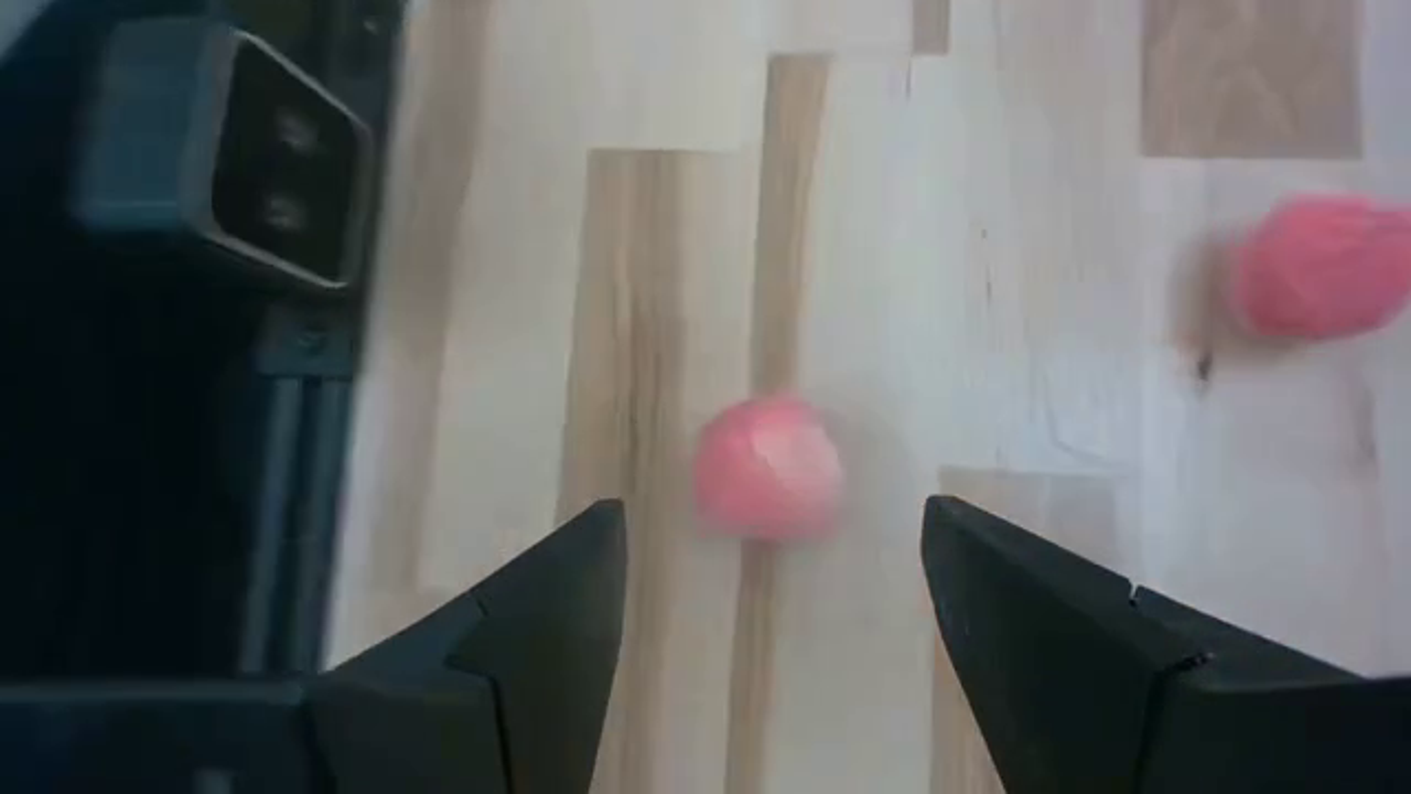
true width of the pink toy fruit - 3.0 cm.
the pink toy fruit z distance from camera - 13.8 cm.
